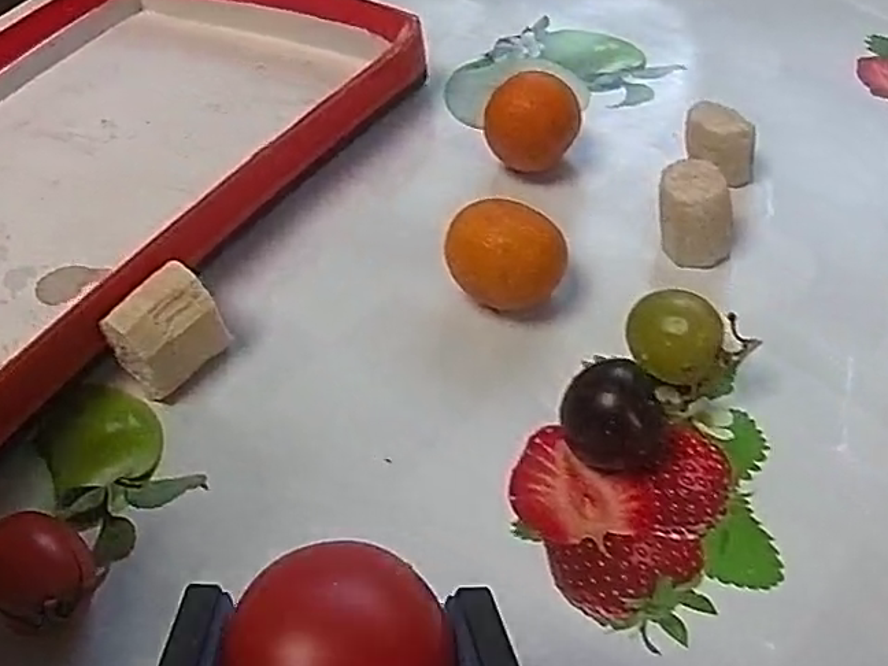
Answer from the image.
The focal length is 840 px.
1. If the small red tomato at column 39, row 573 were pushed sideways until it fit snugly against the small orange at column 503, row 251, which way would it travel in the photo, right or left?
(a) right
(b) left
(a)
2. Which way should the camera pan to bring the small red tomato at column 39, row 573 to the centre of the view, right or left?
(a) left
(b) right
(a)
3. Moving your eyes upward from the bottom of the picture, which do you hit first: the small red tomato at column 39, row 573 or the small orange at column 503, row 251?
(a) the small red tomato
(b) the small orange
(a)
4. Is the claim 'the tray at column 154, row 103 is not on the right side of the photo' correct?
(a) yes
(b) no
(a)
